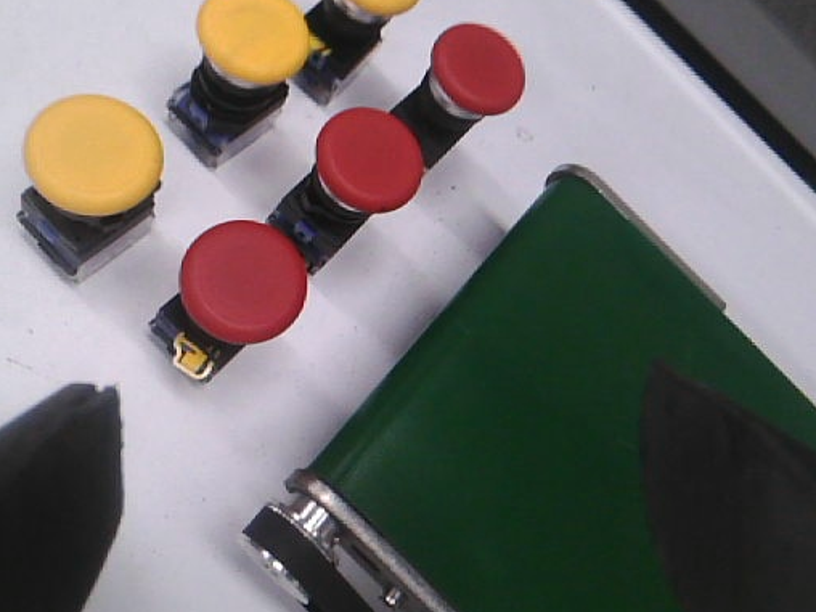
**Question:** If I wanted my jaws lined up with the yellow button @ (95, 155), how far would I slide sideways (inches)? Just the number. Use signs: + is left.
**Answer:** +3.3

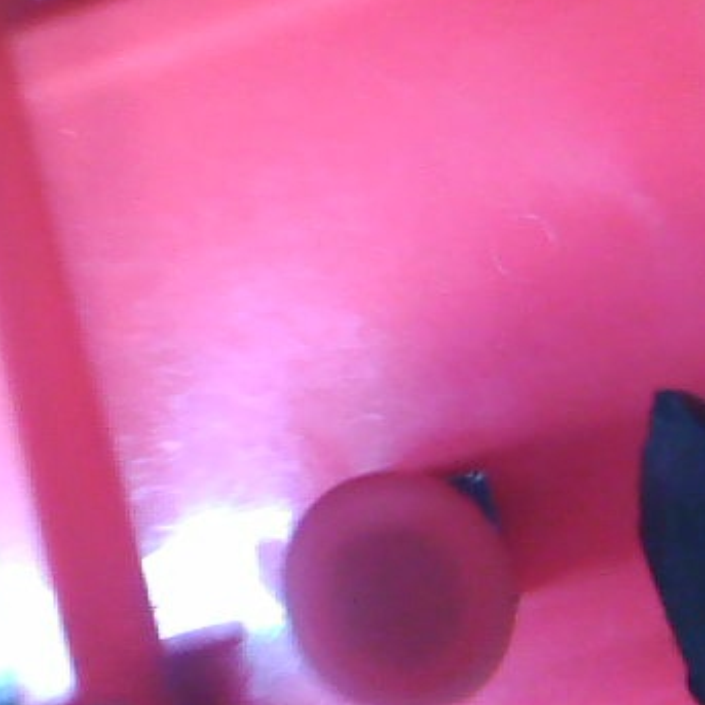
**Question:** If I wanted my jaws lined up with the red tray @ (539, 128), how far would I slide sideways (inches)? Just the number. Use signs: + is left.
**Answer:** -2.2

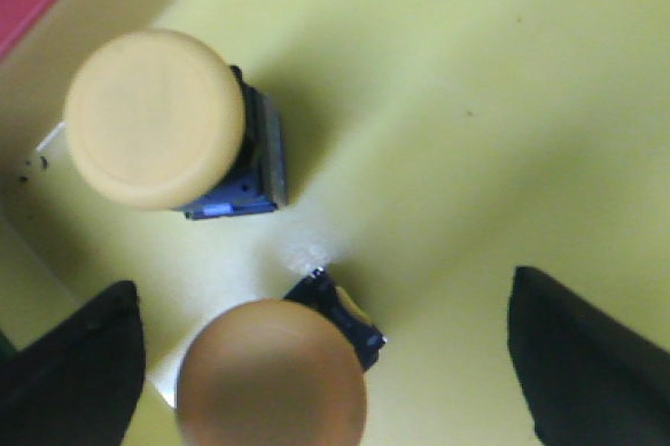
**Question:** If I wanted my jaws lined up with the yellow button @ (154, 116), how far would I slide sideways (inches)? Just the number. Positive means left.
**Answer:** +1.4

